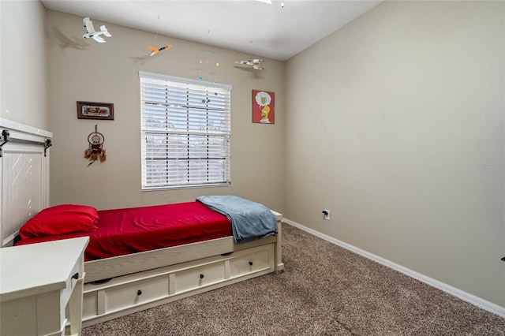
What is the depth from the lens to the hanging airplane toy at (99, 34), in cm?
212.3
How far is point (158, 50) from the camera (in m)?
2.62
